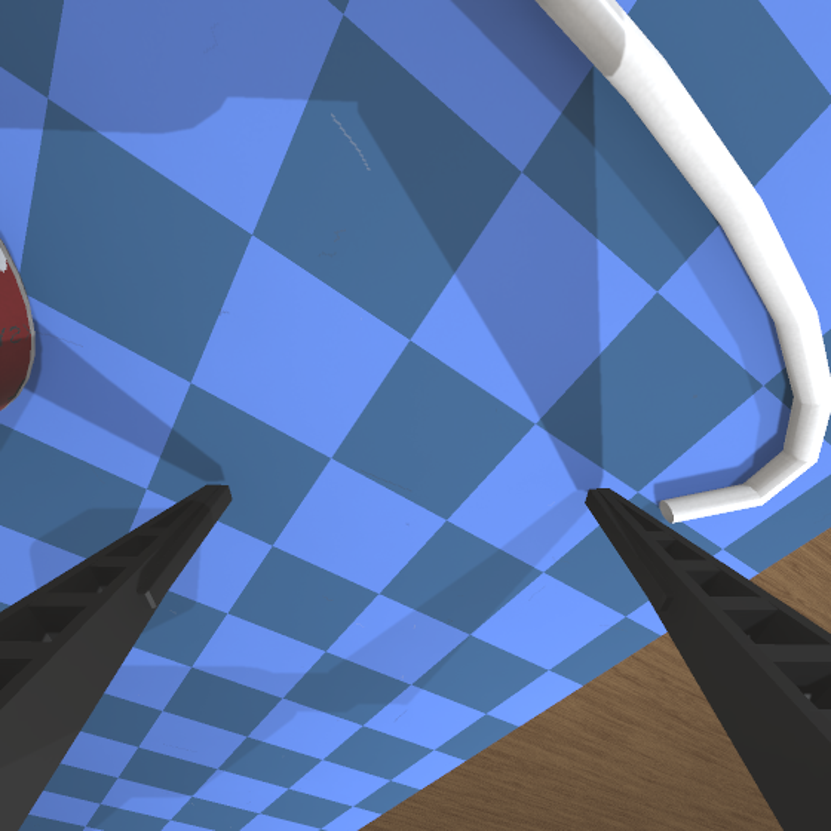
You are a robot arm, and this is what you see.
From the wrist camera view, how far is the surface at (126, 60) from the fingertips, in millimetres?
107
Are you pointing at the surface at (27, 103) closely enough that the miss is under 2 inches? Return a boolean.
false
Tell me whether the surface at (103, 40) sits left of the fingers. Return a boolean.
true
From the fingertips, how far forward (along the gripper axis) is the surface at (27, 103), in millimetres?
5
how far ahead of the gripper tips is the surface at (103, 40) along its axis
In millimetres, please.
5
